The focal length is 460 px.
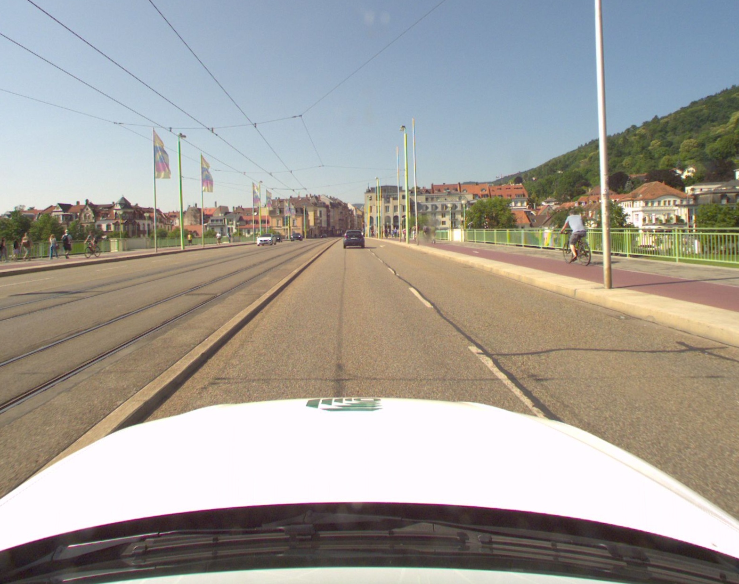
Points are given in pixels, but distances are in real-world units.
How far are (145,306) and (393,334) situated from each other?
16.9 ft

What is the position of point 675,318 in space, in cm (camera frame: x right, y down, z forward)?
(449, 33, 725)

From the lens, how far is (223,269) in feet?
54.5

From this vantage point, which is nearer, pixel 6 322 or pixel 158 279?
pixel 6 322

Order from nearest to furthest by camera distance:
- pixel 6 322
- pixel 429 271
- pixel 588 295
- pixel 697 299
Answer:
pixel 6 322 < pixel 697 299 < pixel 588 295 < pixel 429 271

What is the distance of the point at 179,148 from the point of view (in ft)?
131

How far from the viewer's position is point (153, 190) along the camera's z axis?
34565 millimetres

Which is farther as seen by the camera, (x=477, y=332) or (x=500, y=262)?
(x=500, y=262)

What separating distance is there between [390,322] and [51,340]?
191 inches

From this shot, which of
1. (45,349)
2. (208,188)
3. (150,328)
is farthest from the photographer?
(208,188)

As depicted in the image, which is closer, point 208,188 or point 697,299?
point 697,299

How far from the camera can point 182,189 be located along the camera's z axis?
40522 millimetres

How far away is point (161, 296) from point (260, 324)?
3.93 metres

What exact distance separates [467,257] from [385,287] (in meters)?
9.03

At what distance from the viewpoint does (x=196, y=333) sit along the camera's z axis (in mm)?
6270

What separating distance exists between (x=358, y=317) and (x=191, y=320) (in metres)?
2.74

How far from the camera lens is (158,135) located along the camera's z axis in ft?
113

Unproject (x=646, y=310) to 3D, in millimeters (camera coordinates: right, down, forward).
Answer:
(4456, 252, 7889)

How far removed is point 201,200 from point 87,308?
135 ft

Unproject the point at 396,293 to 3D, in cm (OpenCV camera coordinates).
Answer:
(59, 0, 1075)

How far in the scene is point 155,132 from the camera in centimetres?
3413

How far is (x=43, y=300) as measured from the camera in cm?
978

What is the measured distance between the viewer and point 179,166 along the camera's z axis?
1580 inches
